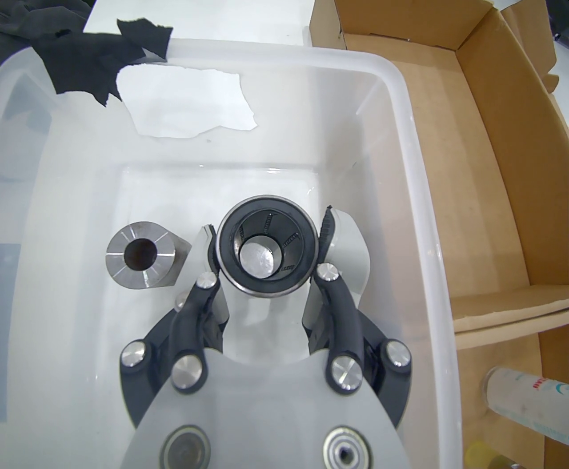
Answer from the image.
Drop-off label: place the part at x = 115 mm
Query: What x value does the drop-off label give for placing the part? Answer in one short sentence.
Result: The label gives an x value of 115 mm.
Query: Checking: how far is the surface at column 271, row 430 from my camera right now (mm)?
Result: 47 mm.
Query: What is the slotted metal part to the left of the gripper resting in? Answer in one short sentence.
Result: It is resting in a translucent white plastic bin.
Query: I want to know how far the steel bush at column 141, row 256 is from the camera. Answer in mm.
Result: 123 mm.
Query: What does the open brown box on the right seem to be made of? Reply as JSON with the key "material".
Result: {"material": "cardboard"}
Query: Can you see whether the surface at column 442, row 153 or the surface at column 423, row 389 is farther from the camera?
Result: The surface at column 442, row 153.
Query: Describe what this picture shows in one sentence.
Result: A robot gripper holds a round metal part with a dark inner ring over a translucent plastic bin, with another metal part lying in the bin and an open cardboard box to the right.
